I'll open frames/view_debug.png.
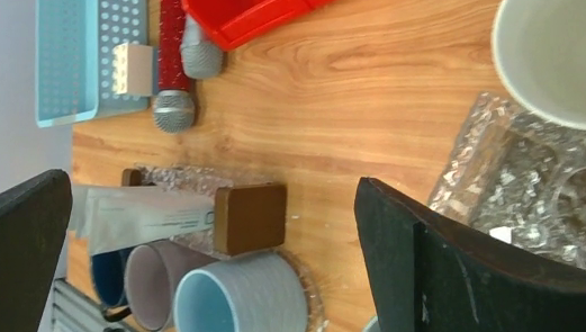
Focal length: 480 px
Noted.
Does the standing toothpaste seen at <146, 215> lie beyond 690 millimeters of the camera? no
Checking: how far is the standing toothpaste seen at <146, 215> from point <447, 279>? 360 millimeters
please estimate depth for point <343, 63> 436 millimeters
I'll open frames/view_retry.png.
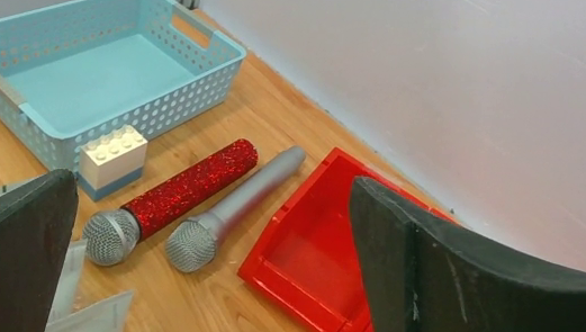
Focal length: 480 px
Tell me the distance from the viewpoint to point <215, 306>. 464 millimeters
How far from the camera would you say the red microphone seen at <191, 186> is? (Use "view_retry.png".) 507 millimeters
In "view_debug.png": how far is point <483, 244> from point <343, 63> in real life 357 millimeters
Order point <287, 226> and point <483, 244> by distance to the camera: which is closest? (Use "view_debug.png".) point <483, 244>
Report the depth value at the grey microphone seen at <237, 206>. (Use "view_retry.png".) 511 millimeters
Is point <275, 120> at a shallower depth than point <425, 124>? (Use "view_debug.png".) no
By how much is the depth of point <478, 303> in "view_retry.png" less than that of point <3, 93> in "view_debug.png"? 682 millimeters
